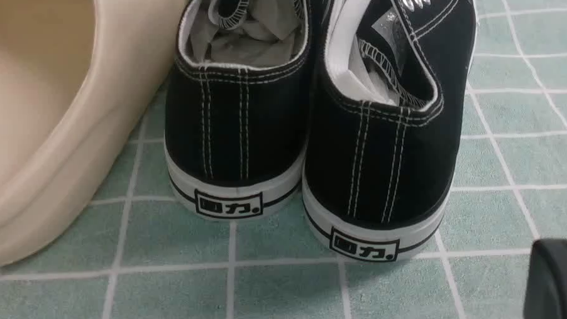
Taking depth into account, what's the distance between pixel <269, 312> and pixel <106, 133>? Around 0.119 metres.
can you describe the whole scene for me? a pair of black canvas sneakers with white soles and white stitching sits with the heels facing the camera, next to part of a cream slipper. they're all on a pale green surface with a white grid pattern, and a bit of something dark pokes in at the right edge.
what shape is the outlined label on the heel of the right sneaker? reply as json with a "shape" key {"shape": "rectangle"}
The cream slipper located at <22, 102> is how far from pixel <325, 152>? Around 0.174 metres.
does the cream slipper located at <22, 102> exceed 0.4 metres in distance from the camera Nope.
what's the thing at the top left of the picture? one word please slipper
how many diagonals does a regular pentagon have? a regular pentagon has five diagonals.
